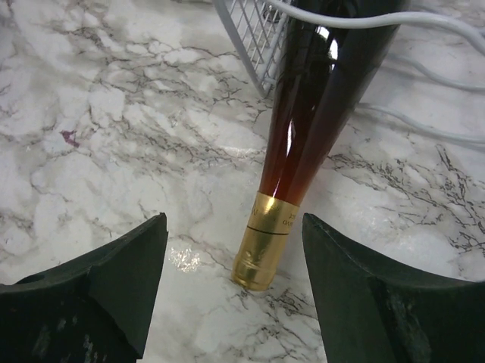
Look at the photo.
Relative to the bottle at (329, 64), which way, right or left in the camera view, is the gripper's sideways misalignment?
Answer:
left
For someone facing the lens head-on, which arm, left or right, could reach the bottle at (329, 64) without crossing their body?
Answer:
left
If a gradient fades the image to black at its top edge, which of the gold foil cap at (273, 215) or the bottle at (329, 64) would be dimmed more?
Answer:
the bottle
